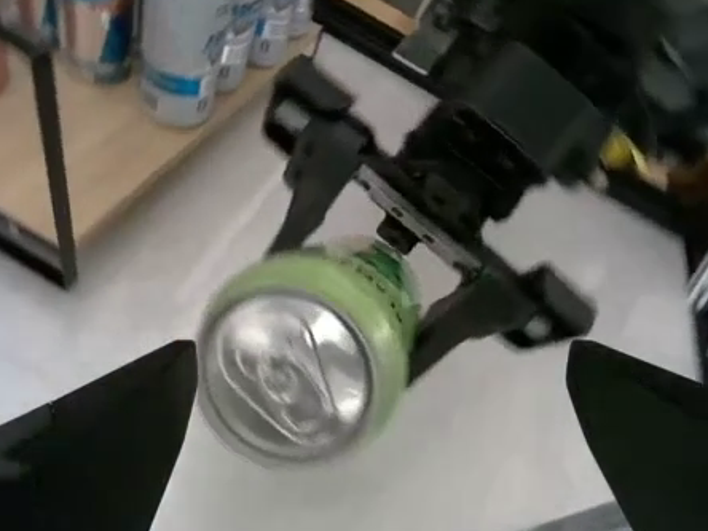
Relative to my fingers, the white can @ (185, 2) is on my left.
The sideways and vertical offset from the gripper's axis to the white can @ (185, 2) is 100 millimeters to the left and 104 millimeters up.
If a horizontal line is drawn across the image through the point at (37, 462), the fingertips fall above it.
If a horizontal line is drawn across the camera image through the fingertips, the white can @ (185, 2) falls above it.
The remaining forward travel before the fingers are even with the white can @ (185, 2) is 258 millimeters.
